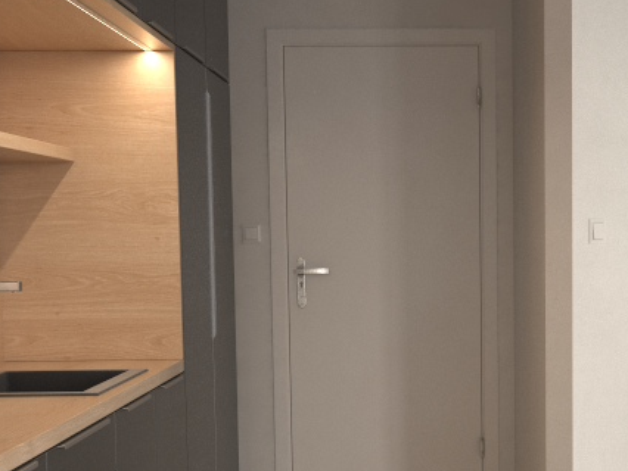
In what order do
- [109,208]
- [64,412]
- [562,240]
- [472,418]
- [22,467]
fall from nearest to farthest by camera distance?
[22,467], [64,412], [562,240], [109,208], [472,418]

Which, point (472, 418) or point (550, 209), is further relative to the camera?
point (472, 418)

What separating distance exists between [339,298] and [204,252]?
901 mm

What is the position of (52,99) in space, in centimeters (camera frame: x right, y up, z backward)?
(-85, 44, -451)

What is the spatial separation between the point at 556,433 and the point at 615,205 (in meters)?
0.76

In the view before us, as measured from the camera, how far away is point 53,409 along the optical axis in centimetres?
325

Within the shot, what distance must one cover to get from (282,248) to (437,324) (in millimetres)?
739

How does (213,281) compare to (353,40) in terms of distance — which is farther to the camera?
(353,40)

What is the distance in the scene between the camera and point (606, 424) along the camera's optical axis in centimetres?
412

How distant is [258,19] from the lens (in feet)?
18.7

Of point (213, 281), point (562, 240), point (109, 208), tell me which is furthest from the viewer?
point (213, 281)

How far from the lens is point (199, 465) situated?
4735mm

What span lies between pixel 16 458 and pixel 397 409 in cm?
311

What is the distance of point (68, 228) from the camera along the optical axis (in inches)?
177

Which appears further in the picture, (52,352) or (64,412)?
(52,352)

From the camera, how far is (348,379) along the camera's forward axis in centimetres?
566

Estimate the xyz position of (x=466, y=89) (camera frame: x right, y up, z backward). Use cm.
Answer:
(65, 63, -562)

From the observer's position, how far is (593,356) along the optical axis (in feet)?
13.4

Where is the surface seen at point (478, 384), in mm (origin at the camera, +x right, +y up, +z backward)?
(710, -647, -5613)

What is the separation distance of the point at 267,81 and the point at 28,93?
1.39 m

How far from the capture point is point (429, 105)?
222 inches

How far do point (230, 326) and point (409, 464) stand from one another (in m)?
0.98

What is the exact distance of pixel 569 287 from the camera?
4009 millimetres
